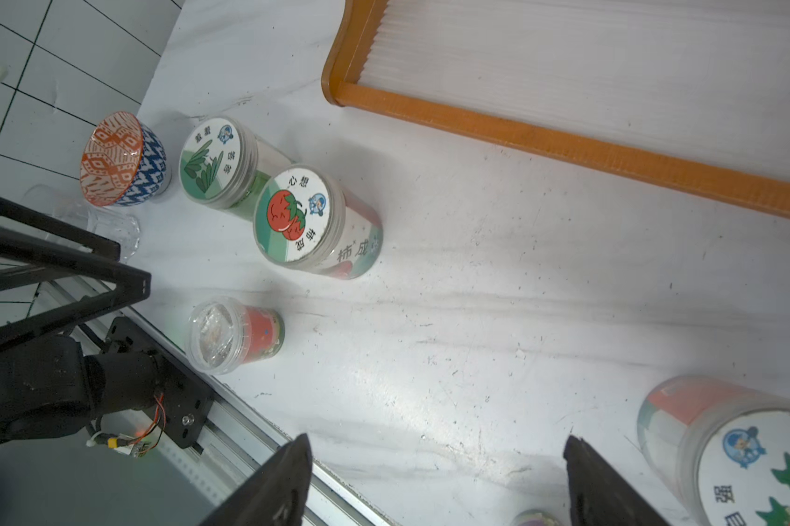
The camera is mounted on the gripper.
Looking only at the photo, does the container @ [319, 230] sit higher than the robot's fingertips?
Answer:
yes
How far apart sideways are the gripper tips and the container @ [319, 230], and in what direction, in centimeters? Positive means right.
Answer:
-9
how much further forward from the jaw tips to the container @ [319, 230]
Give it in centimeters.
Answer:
18
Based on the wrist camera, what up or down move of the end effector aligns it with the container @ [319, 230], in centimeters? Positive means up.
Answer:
1
